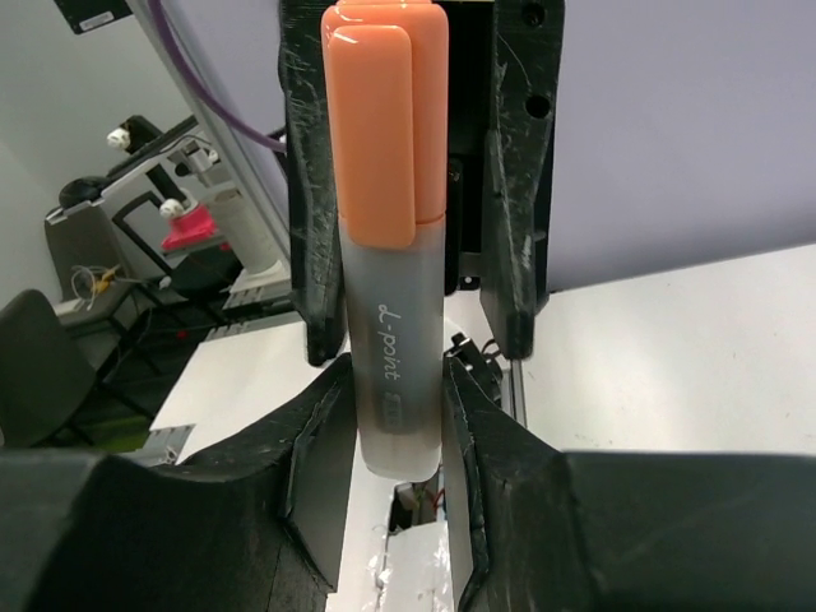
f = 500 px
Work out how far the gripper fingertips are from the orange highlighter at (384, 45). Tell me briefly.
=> Around 3 inches to the orange highlighter.
